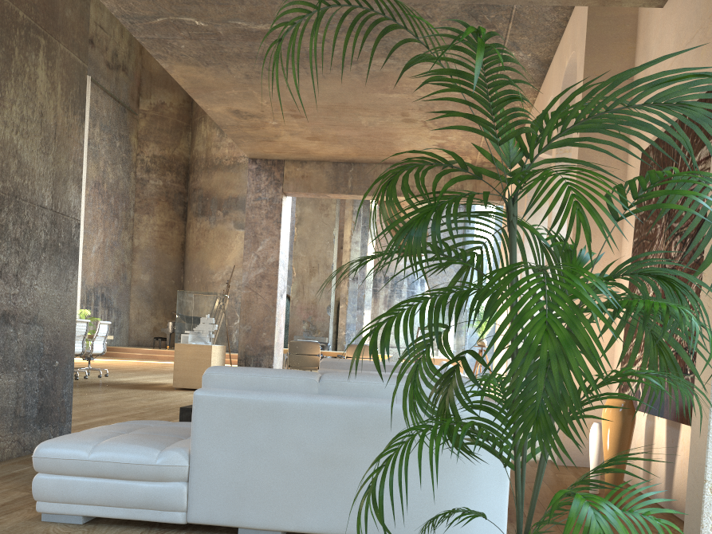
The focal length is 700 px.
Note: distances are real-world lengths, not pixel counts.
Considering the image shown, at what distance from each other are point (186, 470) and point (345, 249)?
15172 millimetres

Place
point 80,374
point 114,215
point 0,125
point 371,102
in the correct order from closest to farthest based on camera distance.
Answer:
point 0,125
point 371,102
point 80,374
point 114,215

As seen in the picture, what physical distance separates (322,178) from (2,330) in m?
7.97

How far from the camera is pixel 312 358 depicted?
45.1 feet

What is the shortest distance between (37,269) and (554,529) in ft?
11.8

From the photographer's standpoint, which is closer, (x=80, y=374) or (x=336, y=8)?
(x=336, y=8)

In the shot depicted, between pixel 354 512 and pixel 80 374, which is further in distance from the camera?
pixel 80 374

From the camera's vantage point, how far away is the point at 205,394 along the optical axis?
294 cm

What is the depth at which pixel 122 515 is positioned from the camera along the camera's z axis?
2.92m

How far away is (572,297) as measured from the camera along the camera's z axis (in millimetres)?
2026

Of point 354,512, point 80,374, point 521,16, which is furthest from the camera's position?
point 80,374

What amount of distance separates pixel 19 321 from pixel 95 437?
1753 millimetres

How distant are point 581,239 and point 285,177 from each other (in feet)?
23.7

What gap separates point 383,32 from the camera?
85.9 inches

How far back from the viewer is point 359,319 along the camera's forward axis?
19618 mm

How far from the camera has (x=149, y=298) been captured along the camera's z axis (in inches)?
1047

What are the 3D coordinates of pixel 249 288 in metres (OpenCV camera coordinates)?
(-1.77, 0.36, 11.84)

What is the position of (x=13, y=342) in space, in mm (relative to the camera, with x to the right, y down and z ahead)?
(-2144, 475, 4435)

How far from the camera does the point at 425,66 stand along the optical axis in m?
7.81

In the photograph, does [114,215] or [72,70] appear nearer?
[72,70]

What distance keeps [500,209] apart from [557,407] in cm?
85

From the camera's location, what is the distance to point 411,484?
2.80 m

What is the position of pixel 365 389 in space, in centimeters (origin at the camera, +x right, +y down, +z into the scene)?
(4, 53, 299)
